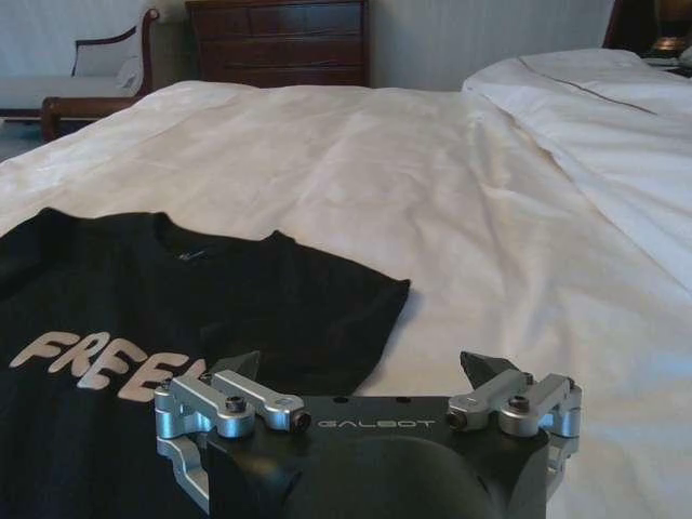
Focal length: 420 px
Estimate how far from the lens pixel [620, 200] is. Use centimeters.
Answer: 51.5 cm
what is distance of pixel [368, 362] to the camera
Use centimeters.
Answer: 36.0 cm
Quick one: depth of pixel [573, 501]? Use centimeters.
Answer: 24.9 cm
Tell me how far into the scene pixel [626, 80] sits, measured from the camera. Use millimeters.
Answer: 832 mm
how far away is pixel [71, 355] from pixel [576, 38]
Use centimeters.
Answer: 346.1 cm
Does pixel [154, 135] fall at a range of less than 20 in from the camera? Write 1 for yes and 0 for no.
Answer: 0
